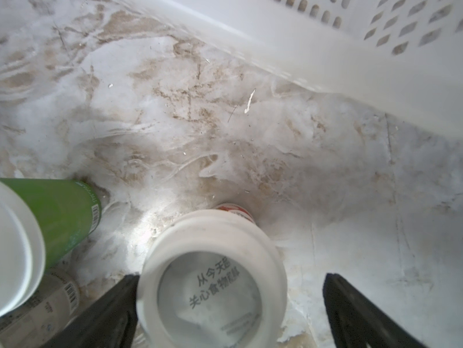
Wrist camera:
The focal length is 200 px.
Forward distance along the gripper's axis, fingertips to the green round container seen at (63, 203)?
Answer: roughly 4.1 centimetres
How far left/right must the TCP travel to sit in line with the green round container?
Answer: 11.1 centimetres left
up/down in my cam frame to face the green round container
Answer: up
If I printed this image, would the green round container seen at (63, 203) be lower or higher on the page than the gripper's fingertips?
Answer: higher
